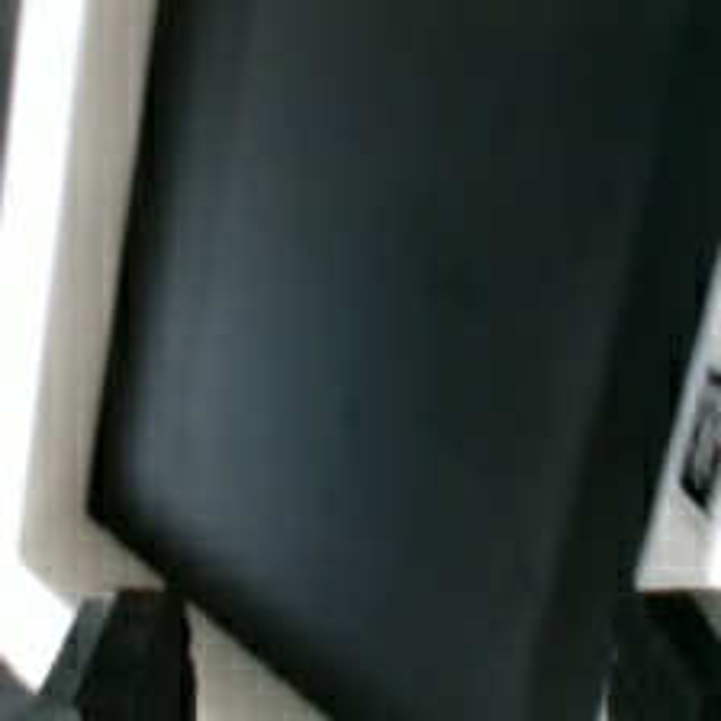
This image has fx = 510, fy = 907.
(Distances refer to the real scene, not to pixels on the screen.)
How far is it from the spot at pixel (x=555, y=85) over to the spot at pixel (x=265, y=426)? Roughly is fine. 0.11 meters
How far back from the lens is the spot at pixel (x=484, y=162)? Roughly is fine. 0.15 meters
the spot at pixel (x=255, y=223) further than 0.072 meters from cam yes
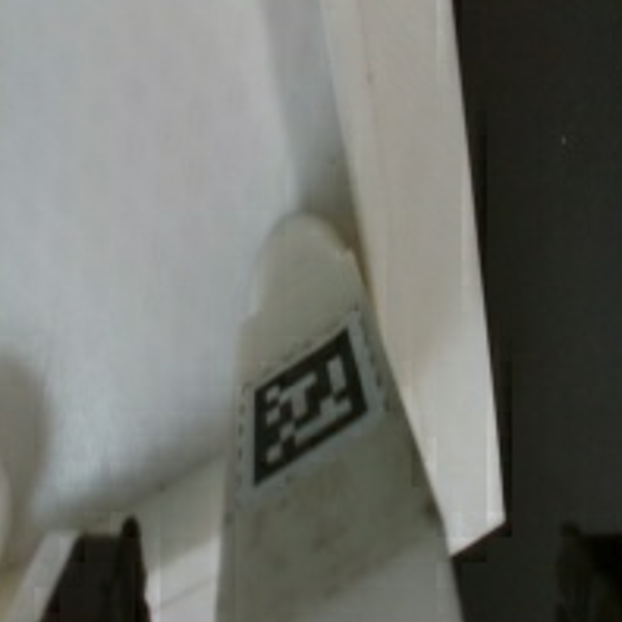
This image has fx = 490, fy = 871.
How far is it from the spot at pixel (x=592, y=14) over to the spot at pixel (x=334, y=105)? Roughly is fine. 0.08 meters
How far back from the lens is the spot at pixel (x=334, y=105)? Roughly is fine. 0.14 meters
the spot at pixel (x=378, y=362) further than 0.13 meters from cam no
